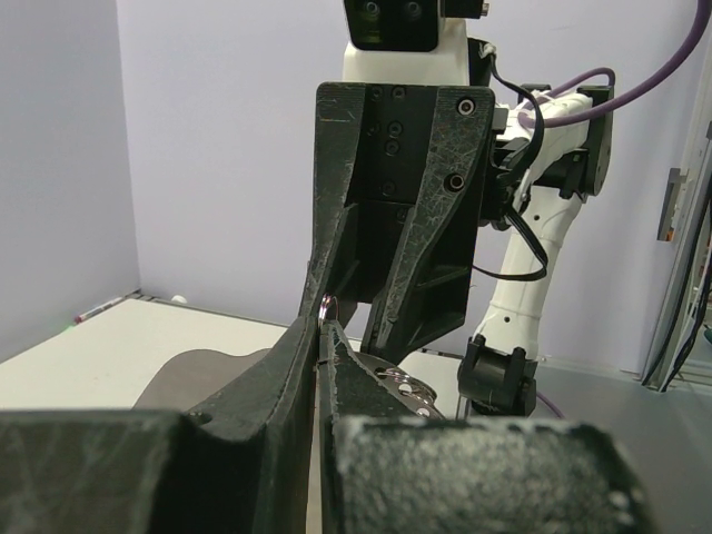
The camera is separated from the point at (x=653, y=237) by 78 cm.
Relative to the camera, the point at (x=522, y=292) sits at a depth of 55 cm.
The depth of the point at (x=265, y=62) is 86 cm.
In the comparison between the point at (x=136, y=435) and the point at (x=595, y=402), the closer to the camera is the point at (x=136, y=435).
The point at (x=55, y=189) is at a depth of 84 cm.
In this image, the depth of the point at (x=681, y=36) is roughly 70 cm.
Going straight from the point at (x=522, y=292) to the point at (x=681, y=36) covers 48 cm.
